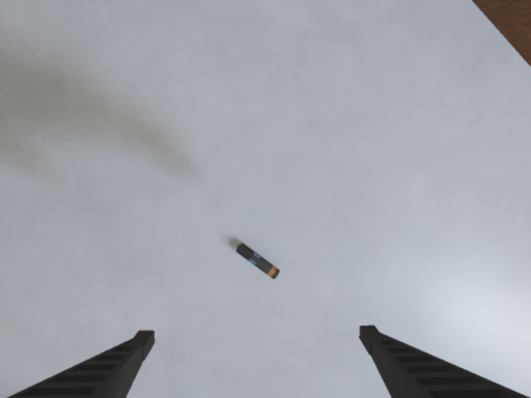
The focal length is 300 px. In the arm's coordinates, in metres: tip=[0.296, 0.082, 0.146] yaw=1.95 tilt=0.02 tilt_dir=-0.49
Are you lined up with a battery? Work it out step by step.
Battery: at (257, 260)
Where the gripper would land: (259, 260)
Error right in the picture ≈ -0.001 m
Error up in the picture ≈ -0.001 m
Picture right, in the arm's axes = (cos(yaw), sin(yaw)) = (cos(1.95), sin(1.95)) = (-0.370, 0.929)
Picture up, in the arm's axes = (-sin(yaw), cos(yaw)) = (-0.929, -0.370)
Move = error right * picture right + error up * picture up = -0.001 * (-0.370, 0.929) + (-0.001) * (-0.929, -0.370) = (0.001, -0.001) m
New position = tip + move = (0.296, 0.082) + (0.001, -0.001) = (0.297, 0.081) m
Length of the move = sqrt(0.001^2 + (-0.001)^2) = 0.001 m
Lined up (within 0.02 m)? 0.001 < 0.02, so yes
